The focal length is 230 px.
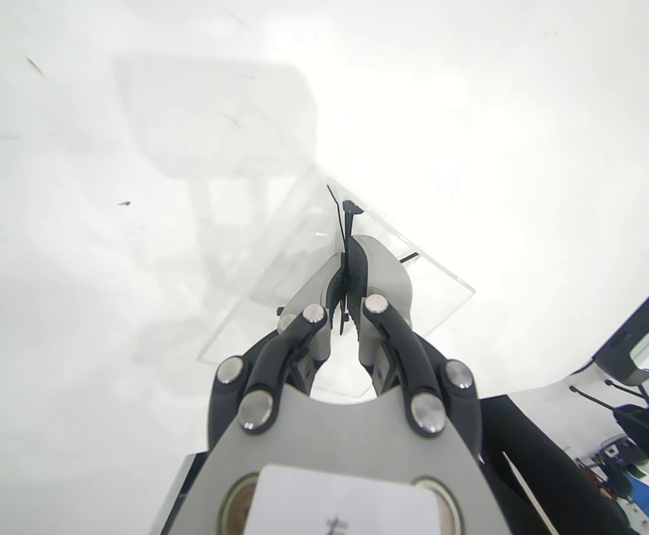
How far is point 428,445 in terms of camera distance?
5.1 cm

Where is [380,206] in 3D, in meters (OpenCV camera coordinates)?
(0.020, -0.025, 0.127)

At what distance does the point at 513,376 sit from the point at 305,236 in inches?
12.08

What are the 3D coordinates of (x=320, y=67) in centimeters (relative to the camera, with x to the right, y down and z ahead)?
(-0.9, -7.4, 9.1)

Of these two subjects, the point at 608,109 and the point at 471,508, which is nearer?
the point at 471,508

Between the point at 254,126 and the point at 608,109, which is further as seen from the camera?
the point at 608,109

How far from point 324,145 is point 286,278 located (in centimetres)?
7.8

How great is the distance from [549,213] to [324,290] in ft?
0.543

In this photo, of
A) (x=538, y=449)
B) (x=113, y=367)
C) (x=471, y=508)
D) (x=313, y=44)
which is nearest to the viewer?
(x=471, y=508)

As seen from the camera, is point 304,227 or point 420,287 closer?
point 304,227

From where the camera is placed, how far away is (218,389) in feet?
0.218

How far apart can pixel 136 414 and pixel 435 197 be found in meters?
0.258

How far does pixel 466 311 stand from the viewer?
0.624 ft

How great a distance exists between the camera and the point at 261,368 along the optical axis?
66 mm

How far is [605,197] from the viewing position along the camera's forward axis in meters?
0.158

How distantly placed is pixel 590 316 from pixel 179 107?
375mm

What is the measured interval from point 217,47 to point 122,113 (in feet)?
0.144

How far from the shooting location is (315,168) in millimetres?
110

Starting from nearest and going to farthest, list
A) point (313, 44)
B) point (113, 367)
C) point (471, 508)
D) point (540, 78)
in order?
point (471, 508)
point (313, 44)
point (540, 78)
point (113, 367)

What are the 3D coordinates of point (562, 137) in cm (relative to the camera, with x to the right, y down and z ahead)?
(12.4, -6.4, 12.8)

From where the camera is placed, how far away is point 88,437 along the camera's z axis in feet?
0.546

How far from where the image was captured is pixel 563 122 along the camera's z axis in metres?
0.124

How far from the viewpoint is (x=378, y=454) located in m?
0.050
